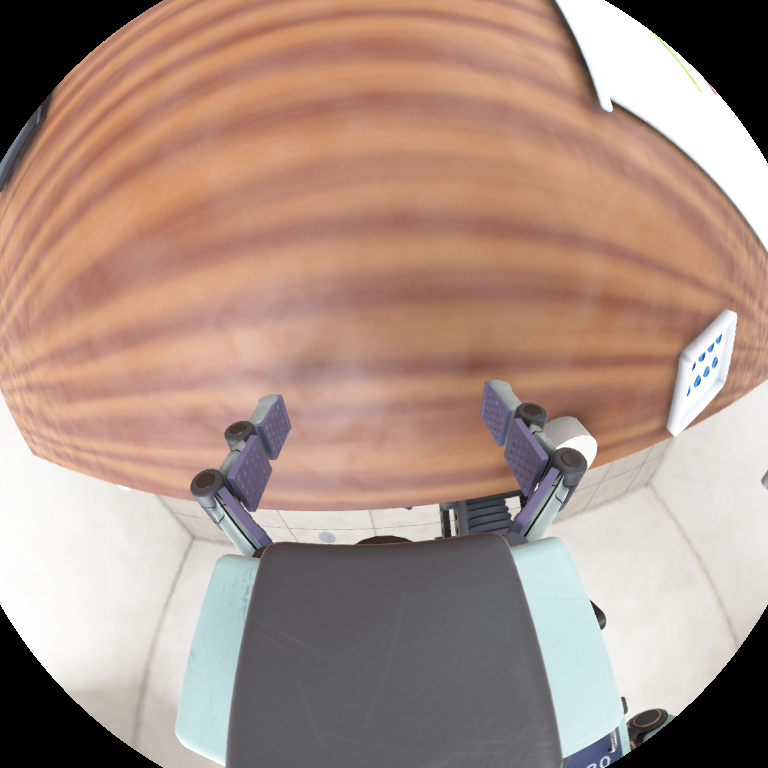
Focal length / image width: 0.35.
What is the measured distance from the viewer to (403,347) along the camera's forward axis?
0.154 meters

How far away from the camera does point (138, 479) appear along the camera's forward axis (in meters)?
0.224

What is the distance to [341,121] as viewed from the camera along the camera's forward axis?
9.0 centimetres

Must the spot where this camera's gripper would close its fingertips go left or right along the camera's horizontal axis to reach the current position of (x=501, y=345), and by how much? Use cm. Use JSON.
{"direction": "right", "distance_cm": 7.3}

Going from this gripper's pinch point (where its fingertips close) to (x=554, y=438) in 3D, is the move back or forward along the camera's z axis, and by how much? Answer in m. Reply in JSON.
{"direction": "forward", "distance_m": 0.031}

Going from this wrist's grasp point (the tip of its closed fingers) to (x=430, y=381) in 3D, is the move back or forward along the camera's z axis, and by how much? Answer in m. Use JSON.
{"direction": "forward", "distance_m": 0.026}

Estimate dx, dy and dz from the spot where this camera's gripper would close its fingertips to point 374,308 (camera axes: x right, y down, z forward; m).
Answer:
(-0.005, -0.053, 0.003)

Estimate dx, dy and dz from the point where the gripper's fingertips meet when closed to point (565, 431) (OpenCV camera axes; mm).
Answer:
(139, 25, 30)

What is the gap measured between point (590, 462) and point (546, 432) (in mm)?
62

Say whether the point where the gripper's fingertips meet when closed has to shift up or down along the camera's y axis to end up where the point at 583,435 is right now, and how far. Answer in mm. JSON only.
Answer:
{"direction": "down", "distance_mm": 28}

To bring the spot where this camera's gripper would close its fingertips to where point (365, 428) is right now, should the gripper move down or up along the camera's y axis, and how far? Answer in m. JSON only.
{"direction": "down", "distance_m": 0.019}

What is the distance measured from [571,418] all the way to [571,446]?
0.091 feet

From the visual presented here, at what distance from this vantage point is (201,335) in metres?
0.145

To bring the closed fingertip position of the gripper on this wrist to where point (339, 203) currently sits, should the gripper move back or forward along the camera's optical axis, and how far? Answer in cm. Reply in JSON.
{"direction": "back", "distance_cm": 2.5}

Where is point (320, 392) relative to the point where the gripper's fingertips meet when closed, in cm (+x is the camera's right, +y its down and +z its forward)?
(-4.1, -0.6, 2.8)

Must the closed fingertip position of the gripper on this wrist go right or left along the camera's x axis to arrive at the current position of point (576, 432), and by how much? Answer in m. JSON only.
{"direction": "right", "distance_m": 0.147}

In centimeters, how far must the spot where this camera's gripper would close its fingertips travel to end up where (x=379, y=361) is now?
3.1

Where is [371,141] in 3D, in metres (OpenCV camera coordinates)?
(-0.006, -0.125, 0.097)

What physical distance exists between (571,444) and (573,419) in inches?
1.07

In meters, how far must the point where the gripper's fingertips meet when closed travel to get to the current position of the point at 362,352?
0.036
